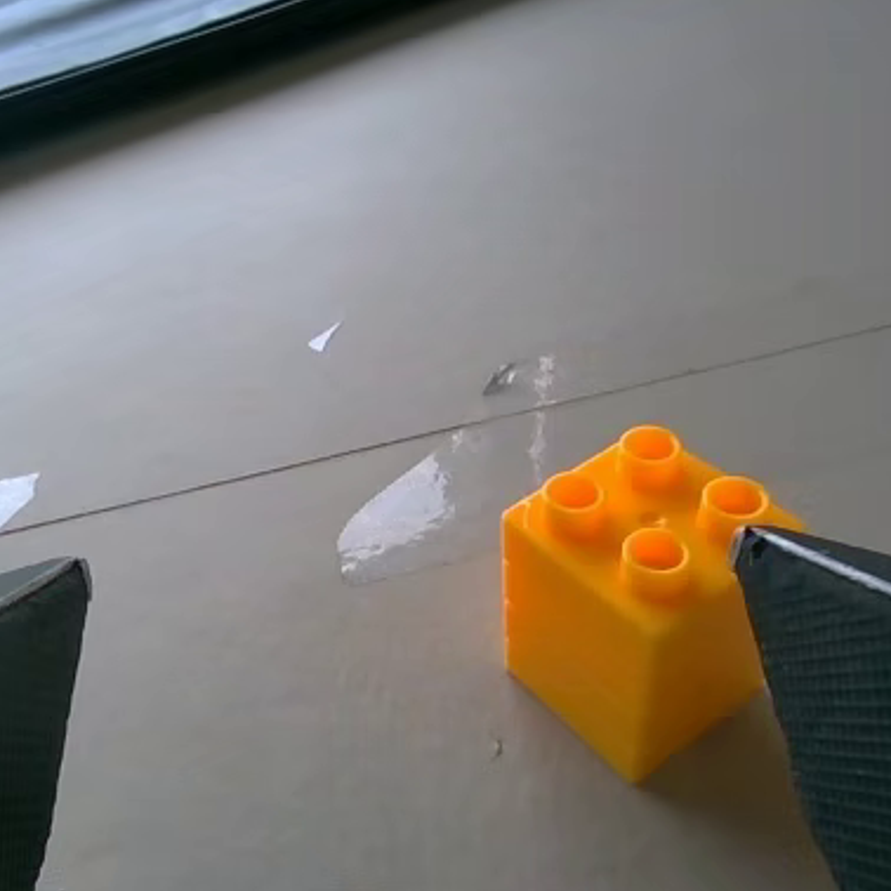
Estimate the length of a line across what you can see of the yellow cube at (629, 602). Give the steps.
Physical size ≈ 4.8 cm
Edge pixels: (537, 694), (751, 481)
Apparent size = √((751 - 537)² + (694 - 481)²) = 302 px
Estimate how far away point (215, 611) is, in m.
0.19
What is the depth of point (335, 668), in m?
0.17
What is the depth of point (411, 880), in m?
0.14
